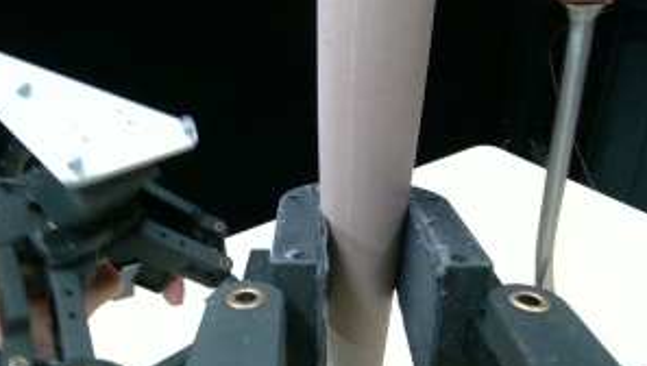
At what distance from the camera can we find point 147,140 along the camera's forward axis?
0.206 metres

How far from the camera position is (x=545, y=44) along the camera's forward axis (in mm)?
1295

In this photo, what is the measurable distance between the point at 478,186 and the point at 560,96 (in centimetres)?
43.4

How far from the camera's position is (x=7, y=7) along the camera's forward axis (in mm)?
815

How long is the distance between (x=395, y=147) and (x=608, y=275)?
43.0cm

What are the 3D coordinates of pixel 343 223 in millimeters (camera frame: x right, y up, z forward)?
(4, -8, 93)

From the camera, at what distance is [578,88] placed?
153 millimetres

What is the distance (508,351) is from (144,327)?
0.425 m

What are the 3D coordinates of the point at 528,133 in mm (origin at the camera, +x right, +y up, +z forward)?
(607, 145, 1418)

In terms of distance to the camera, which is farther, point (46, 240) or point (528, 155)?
point (528, 155)

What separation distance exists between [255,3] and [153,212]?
0.862 m

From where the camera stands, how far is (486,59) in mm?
1372

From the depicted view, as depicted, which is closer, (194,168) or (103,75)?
(103,75)

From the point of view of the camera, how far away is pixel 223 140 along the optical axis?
1.105 m

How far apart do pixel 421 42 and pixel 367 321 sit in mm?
64

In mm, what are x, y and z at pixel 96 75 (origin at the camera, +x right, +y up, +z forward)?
(-451, 214, 928)

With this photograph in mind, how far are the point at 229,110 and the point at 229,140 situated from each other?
74mm

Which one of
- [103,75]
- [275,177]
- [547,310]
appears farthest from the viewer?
[275,177]

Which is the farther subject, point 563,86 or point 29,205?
point 29,205

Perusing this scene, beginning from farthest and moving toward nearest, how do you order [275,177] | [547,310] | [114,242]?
1. [275,177]
2. [114,242]
3. [547,310]

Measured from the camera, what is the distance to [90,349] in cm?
18.8

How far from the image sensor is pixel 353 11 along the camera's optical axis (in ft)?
0.249

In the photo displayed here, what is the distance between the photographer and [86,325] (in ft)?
0.630
